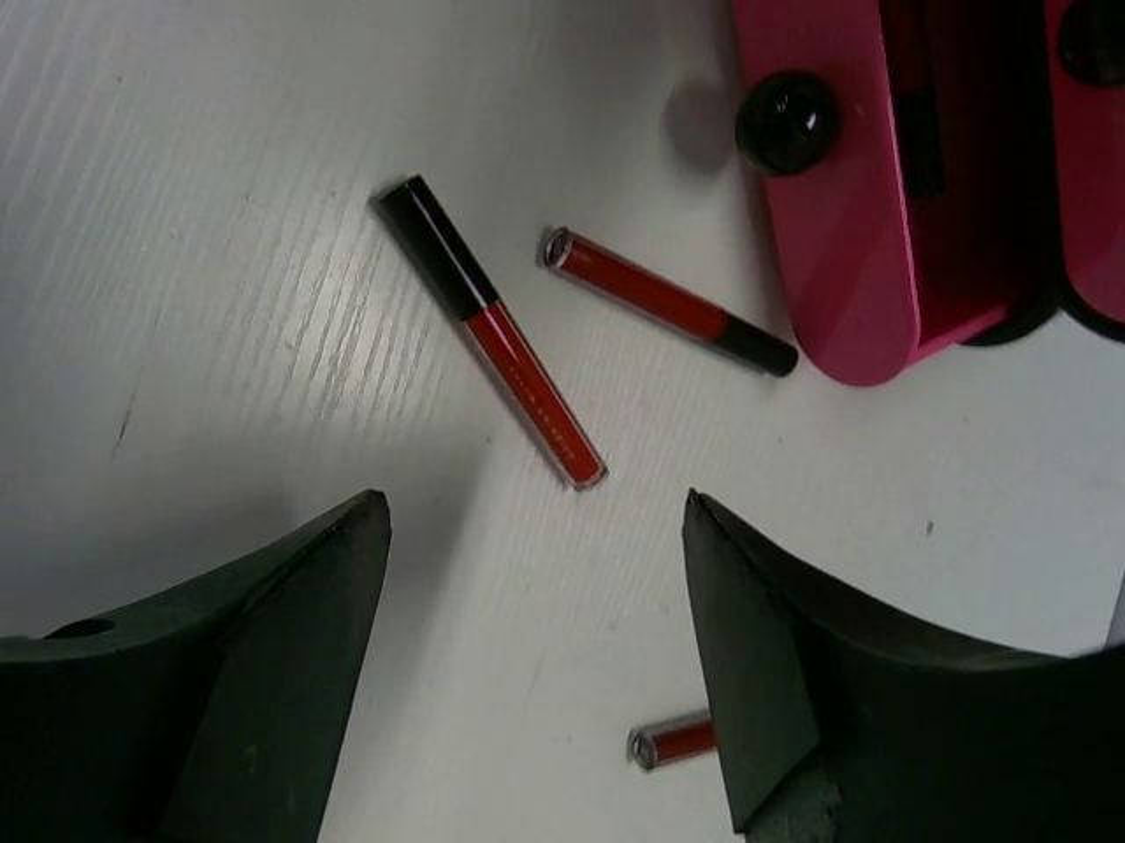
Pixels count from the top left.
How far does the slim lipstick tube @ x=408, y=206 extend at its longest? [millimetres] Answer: 103
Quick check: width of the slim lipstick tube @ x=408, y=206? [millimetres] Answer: 13
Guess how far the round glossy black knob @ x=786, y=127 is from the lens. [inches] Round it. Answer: 8
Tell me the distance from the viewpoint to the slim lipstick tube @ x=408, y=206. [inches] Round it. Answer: 7
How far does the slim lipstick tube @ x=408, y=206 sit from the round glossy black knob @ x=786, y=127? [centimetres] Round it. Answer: 11
